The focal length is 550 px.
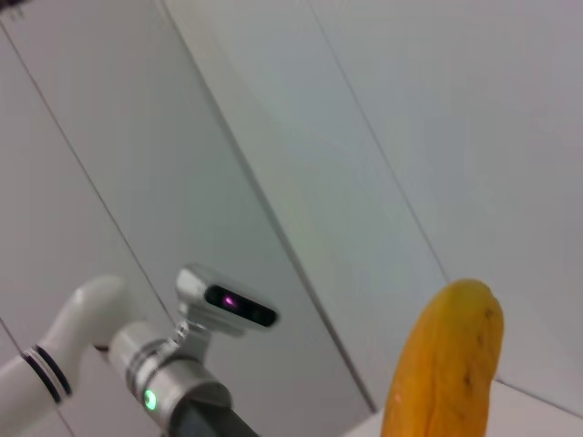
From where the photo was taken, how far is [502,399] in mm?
704

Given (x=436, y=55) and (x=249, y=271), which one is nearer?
(x=436, y=55)

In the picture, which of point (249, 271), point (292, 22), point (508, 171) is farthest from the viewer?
point (249, 271)

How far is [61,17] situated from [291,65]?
0.797 meters

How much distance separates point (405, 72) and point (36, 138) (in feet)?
3.425

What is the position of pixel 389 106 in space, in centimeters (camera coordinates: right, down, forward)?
(9.8, -12.2, 59.5)

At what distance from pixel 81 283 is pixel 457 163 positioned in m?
1.064

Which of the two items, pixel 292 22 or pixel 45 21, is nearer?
pixel 292 22

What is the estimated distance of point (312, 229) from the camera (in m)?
1.087

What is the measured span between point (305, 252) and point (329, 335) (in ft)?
0.990

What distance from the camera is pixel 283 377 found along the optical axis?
4.689 ft

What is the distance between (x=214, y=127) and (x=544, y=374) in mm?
958

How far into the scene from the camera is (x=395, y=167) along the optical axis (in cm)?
65.0

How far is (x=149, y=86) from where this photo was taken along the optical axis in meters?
1.325

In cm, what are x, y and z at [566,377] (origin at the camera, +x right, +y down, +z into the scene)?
(28.2, 16.5, 58.5)

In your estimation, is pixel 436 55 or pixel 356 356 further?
pixel 356 356

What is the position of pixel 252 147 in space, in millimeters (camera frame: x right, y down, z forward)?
(-98, -157, 1188)

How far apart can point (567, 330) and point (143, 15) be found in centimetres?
115.5

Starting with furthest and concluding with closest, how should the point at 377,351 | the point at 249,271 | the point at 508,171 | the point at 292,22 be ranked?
the point at 249,271, the point at 377,351, the point at 292,22, the point at 508,171

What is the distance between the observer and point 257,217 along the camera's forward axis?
138.1 centimetres

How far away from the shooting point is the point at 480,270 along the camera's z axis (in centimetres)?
61.0

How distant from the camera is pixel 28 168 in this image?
1300 millimetres

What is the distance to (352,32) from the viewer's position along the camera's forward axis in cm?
58.5
